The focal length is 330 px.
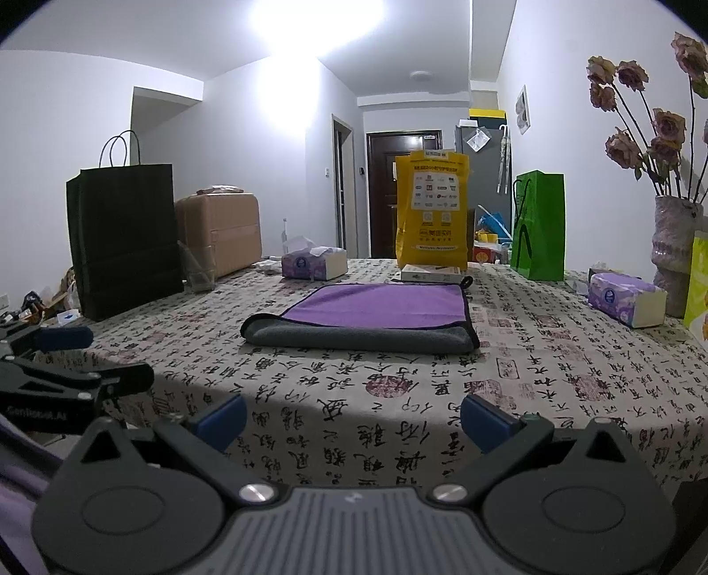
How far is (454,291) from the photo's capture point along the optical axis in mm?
605

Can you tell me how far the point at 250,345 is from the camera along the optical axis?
1.357 feet

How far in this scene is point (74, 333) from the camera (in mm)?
196

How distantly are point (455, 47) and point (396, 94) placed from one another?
1.72m

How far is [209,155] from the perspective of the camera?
3.14m

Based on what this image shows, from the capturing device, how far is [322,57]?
111.13 inches

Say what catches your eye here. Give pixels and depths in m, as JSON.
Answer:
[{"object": "tall yellow bag", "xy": [431, 208], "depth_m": 0.749}]

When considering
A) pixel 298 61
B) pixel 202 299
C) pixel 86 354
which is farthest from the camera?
pixel 298 61

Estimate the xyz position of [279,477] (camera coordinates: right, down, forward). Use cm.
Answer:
(-8.1, 16.9, 31.6)

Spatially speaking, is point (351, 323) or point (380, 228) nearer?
point (351, 323)

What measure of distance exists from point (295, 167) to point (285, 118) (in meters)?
0.57

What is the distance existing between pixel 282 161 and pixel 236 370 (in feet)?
10.32

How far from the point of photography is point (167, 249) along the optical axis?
675mm

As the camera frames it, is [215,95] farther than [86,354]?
Yes

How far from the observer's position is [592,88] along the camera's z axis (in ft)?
1.40

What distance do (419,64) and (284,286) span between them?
3841 mm

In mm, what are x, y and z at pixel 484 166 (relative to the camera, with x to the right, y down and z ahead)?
(1293, -1537, 2877)

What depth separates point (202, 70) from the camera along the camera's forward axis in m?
2.62
